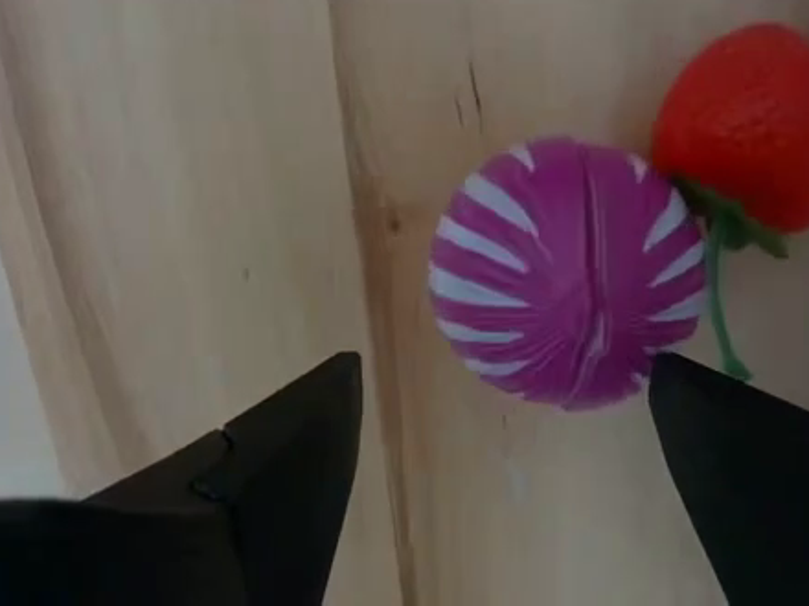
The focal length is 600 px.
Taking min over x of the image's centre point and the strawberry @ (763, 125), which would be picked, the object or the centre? The centre
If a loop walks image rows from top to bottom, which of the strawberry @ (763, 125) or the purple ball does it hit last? The purple ball
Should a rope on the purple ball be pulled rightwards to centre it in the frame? No
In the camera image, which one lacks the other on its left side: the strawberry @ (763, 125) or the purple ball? The purple ball
